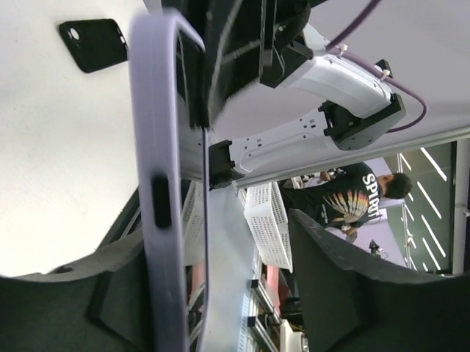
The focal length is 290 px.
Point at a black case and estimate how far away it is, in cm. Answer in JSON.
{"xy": [92, 44], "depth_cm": 46.2}
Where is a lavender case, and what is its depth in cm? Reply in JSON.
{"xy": [158, 169], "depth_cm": 8.0}
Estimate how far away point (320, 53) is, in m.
0.317
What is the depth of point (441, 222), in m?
4.037
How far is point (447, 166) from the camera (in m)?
3.689
